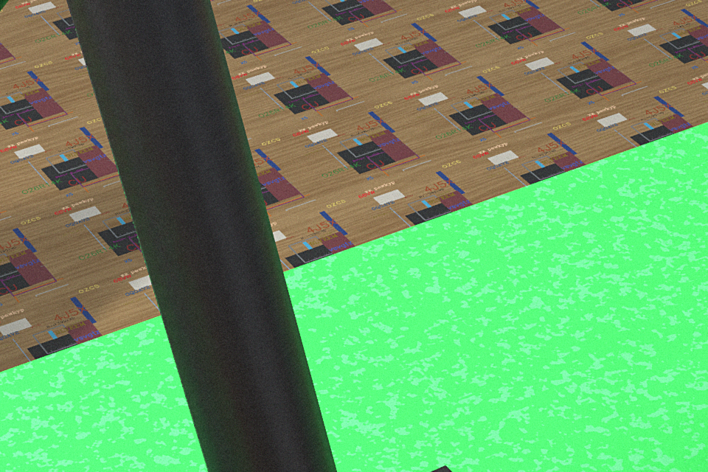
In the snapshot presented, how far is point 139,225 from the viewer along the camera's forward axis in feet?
3.454

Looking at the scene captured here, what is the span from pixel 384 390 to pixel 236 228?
0.603 m

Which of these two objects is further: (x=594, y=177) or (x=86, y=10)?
(x=594, y=177)

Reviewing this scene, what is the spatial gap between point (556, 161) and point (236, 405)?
2.146m

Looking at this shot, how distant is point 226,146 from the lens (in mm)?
1033

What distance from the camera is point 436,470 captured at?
1545 millimetres

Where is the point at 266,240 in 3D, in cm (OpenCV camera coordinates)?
(-3.8, 0.2, 106.4)

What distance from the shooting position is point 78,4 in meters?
1.001

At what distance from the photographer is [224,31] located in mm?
3500

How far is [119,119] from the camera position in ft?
3.348

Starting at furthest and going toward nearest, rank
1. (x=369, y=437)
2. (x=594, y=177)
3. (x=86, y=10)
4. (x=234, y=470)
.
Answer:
(x=594, y=177)
(x=369, y=437)
(x=234, y=470)
(x=86, y=10)

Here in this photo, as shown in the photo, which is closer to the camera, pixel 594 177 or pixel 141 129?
pixel 141 129

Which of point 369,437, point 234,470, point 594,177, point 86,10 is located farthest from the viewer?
point 594,177

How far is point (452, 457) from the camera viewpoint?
62.05 inches

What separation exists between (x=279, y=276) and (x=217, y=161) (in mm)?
72

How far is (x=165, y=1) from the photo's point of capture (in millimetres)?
995

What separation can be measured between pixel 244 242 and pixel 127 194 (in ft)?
0.178

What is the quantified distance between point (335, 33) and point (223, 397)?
243.4 cm

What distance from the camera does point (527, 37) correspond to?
3.465 meters

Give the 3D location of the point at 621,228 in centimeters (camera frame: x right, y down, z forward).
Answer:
(19.6, -0.6, 178.6)

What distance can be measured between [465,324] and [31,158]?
1.628 meters

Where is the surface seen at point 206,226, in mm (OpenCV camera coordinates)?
(-63, -4, 1039)
